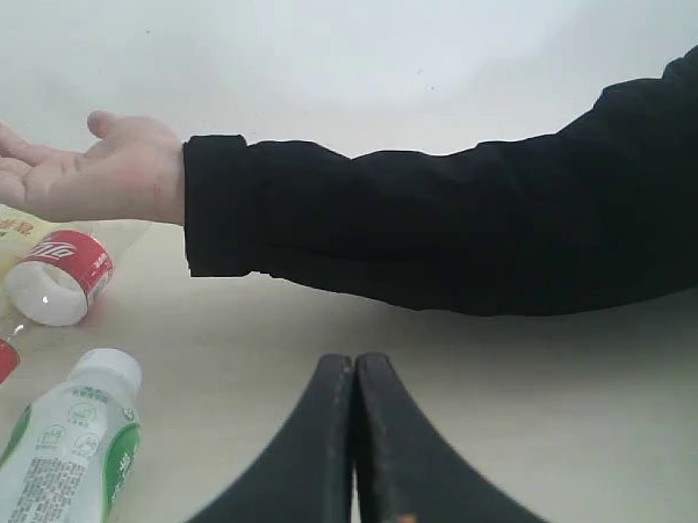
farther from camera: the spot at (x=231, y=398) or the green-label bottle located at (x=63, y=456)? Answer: the spot at (x=231, y=398)
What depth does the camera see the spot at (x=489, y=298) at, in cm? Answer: 32.7cm
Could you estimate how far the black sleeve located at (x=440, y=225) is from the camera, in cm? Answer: 30.8cm
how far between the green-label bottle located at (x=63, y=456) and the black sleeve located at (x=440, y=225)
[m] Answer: 0.214m
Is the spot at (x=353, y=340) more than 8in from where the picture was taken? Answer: yes
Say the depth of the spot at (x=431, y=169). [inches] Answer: 12.7in
